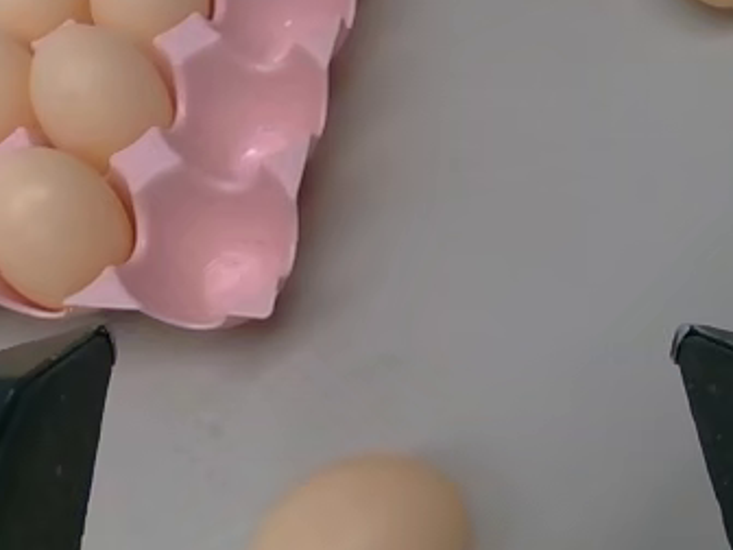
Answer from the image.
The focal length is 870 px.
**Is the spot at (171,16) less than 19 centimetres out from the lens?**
no

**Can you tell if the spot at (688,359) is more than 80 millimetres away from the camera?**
yes

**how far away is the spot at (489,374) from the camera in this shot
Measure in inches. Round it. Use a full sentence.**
The spot at (489,374) sits 8 inches from the camera.

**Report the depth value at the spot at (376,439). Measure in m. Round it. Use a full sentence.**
The z-distance from the camera to the spot at (376,439) is 0.21 metres.

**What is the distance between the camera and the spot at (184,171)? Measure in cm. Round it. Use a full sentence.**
The estimated depth of the spot at (184,171) from the camera is 24 centimetres.

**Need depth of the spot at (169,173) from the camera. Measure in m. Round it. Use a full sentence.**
Measured from the camera, the spot at (169,173) is 0.23 metres away.

